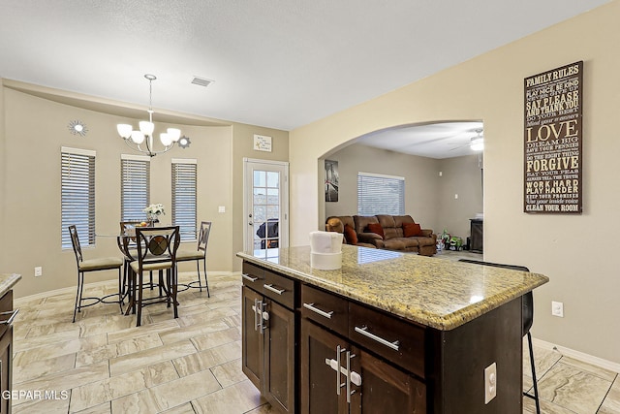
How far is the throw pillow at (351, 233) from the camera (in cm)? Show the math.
Edges: (347, 223), (352, 245)
Physical size ≈ 42.6 cm
Size in the image = √((352 − 347)² + (245 − 223)²) = 23 px
Focal length ≈ 300 px
Distance = focal length × physical size / size in the image = 300 × 42.6 / 23 = 555.7 cm
